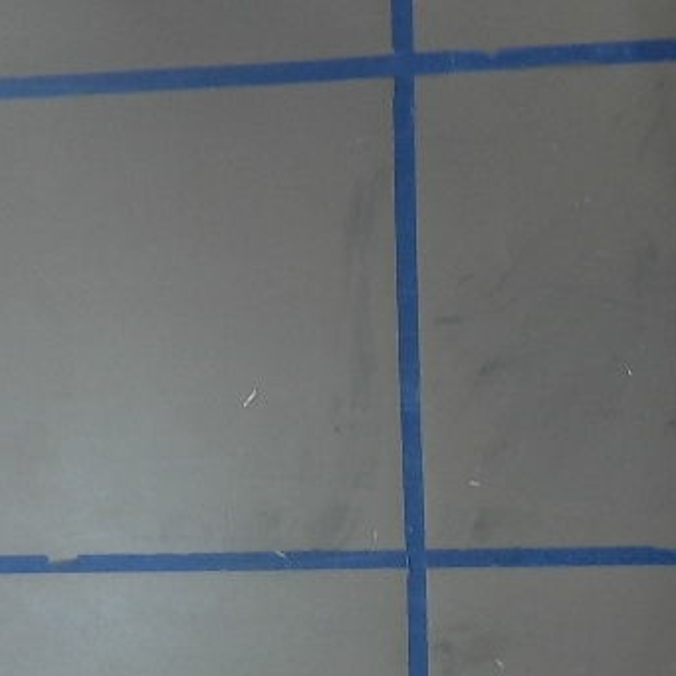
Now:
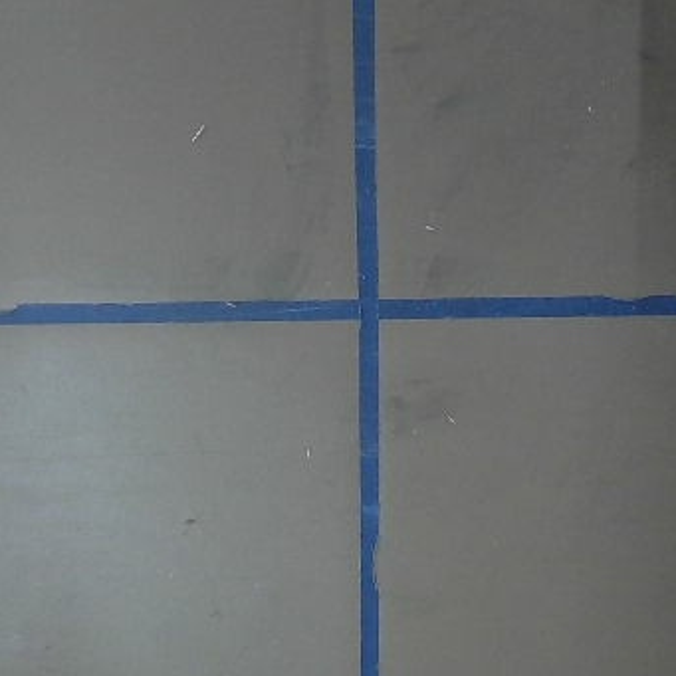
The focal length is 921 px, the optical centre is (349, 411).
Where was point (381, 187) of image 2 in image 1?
[427, 445]
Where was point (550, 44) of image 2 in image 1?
[589, 313]
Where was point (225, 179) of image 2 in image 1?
[275, 439]
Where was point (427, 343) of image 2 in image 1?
[474, 591]
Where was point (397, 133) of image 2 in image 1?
[441, 396]
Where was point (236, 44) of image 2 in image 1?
[286, 317]
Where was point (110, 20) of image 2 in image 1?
[166, 296]
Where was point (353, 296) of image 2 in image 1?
[401, 546]
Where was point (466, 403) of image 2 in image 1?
[514, 647]
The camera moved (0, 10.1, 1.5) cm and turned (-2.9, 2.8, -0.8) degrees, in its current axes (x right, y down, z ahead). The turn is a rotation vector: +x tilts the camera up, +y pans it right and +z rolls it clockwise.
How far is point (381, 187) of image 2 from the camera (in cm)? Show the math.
Match in image 1: (427, 445)
Lens distortion: small
Corrected for the turn = (427, 445) rotated by (2.9, -2.8, 0.8) degrees = (382, 399)
Shift in y = 399 - 187 = 212 px
Pixels from centre = 399 - 411 = -12 px
Depth = (focal length · move down - pixels from centre · move ahead) / shift = (921 · 10.1 - (-12) · 1.5) / 212 = (9302.1 - (-18)) / 212 = 9320.1 / 212 = 44.0 cm
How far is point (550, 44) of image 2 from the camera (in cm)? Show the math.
Match in image 1: (589, 313)
Lens distortion: small
Corrected for the turn = (589, 313) rotated by (2.9, -2.8, 0.8) degrees = (545, 270)
Shift in y = 270 - 44 = 226 px
Pixels from centre = 270 - 411 = -141 px
Depth = (focal length · move down - pixels from centre · move ahead) / shift = (921 · 10.1 - (-141) · 1.5) / 226 = (9302.1 - (-211.5)) / 226 = 9513.6 / 226 = 42.1 cm
